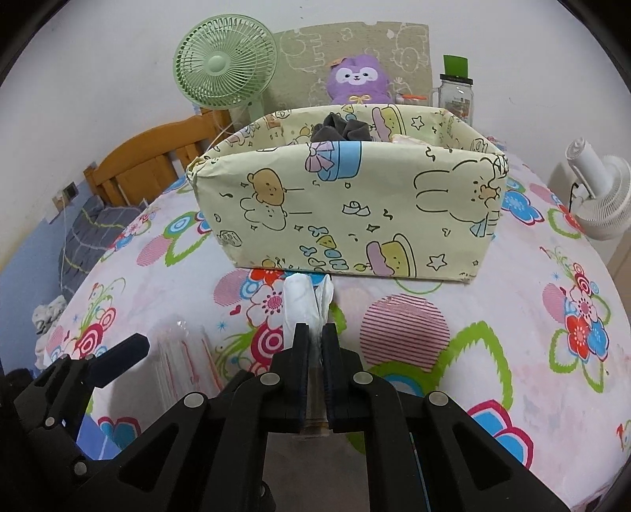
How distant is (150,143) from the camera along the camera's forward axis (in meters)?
0.64

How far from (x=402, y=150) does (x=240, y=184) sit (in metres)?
0.09

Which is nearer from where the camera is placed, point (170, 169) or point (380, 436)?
point (380, 436)

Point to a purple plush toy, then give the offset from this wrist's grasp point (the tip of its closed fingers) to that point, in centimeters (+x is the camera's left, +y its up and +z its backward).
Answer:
(359, 81), offset (-9.4, 42.7, -25.4)

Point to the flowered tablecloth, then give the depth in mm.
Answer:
[454,335], 130 mm

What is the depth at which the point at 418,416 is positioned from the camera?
64 mm

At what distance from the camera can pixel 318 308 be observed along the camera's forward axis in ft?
0.49

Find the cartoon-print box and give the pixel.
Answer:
(355, 209)

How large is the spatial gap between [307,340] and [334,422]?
4.3 centimetres

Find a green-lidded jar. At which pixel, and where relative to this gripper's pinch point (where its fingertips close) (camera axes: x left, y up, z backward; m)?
[456,95], offset (-0.278, 0.379, -0.191)

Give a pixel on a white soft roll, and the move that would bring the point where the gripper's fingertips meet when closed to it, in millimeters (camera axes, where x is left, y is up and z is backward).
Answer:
(304, 295), offset (7, 20, -21)

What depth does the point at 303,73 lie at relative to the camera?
0.47 m

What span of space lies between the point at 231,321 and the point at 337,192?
115 mm

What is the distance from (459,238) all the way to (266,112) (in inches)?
25.31

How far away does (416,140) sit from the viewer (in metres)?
0.16

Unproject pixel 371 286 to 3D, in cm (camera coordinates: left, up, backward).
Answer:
(-4.1, -1.1, -16.9)

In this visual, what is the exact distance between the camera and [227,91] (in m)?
0.35

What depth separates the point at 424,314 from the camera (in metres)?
0.14

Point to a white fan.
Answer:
[600, 197]

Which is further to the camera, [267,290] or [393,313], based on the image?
[267,290]

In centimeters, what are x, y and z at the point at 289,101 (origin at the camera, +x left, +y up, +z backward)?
(6.3, 44.9, -53.1)

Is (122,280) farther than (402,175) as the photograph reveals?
Yes

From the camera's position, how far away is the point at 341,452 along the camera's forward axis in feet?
0.32
